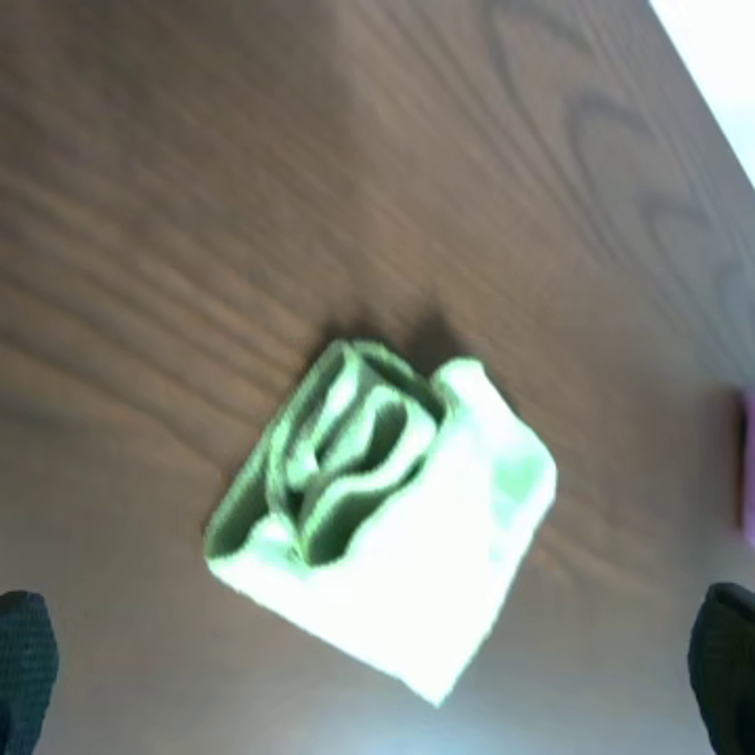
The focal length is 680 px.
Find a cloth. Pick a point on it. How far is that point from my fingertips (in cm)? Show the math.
Where the fingertips would meet: at (352, 620), depth ≈ 9.5 cm
Cloth: at (389, 500), depth ≈ 24.5 cm
Ahead = object depth - fingertip depth = 24.5 - 9.5 = 15.0 cm
Right of the fingertips ≈ 1.2 cm
Down from the fingertips ≈ 1.0 cm
Distance = √(ahead² + right² + down²) = √(15.0² + 1.2² + 1.0²) = 15.1 cm
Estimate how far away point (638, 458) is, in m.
0.488
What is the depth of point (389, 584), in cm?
26.0
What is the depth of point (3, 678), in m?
0.088
